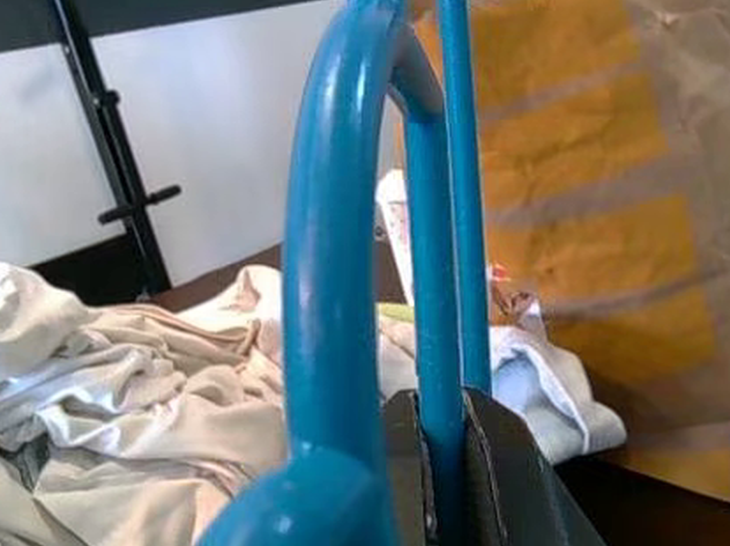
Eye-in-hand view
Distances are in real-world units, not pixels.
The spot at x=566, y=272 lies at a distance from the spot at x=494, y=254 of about 3.2 centimeters.
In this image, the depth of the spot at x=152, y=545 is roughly 29.3 centimeters.
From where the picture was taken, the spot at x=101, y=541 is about 29.5 centimeters away.
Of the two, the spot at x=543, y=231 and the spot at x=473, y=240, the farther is the spot at x=543, y=231.
